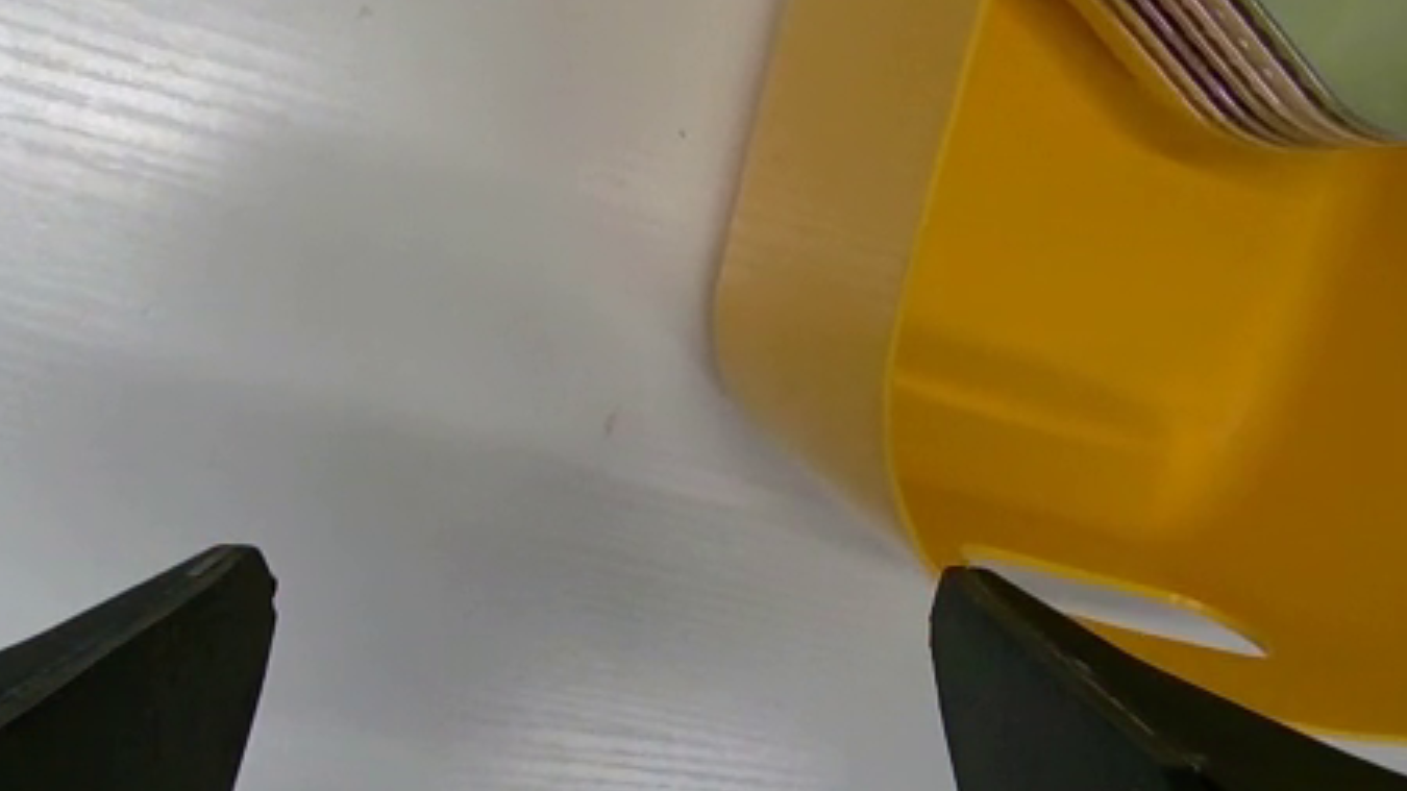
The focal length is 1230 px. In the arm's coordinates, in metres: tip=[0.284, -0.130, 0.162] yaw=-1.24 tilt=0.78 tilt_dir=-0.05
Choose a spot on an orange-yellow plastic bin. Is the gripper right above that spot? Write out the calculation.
Orange-yellow plastic bin: pixel (1314, 401)
Going straight down, the gripper lands at: (404, 413)
Offset right in the image ≈ 0.251 m
Offset up in the image ≈ -0.004 m
Image right, in the arm's axes = (cos(yaw), sin(yaw)) = (cos(-1.24), sin(-1.24)) = (0.325, -0.946)
Image up, in the arm's axes = (-sin(yaw), cos(yaw)) = (0.946, 0.325)
Move = offset right × image right + offset up × image up = 0.251 × (0.325, -0.946) + (-0.004) × (0.946, 0.325) = (0.078, -0.239) m
New position = tip + move = (0.284, -0.130) + (0.078, -0.239) = (0.362, -0.369) m
Length of the move = √(0.078² + (-0.239)²) = 0.251 m
Lined up (within 0.02 m)? 0.251 ≥ 0.02, so no
